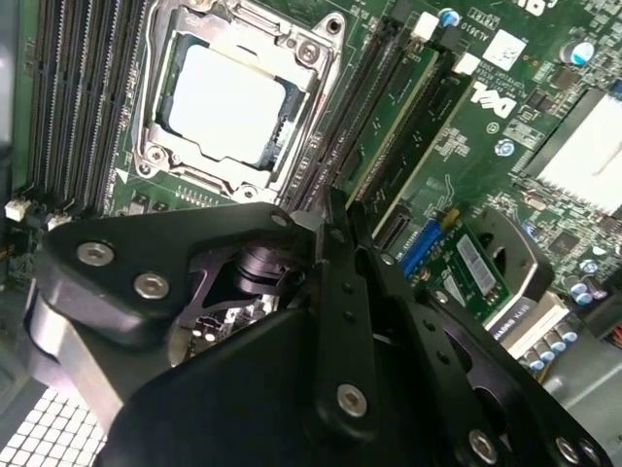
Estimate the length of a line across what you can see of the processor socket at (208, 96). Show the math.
Physical size ≈ 7.7 cm
Edge pixels: (143, 88), (320, 111)
Size in the image = √((320 − 143)² + (111 − 88)²) = 178 px
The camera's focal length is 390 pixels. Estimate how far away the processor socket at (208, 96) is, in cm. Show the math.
Depth = focal length × physical size ÷ size in the image = 390 × 7.7 ÷ 178 = 16.9 cm
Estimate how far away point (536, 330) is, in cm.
21.0
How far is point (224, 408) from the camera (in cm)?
6.0
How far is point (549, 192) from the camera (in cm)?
18.5
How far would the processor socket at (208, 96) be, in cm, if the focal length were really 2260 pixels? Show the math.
Depth = focal length × physical size ÷ size in the image = 2260 × 7.7 ÷ 178 = 97.8 cm
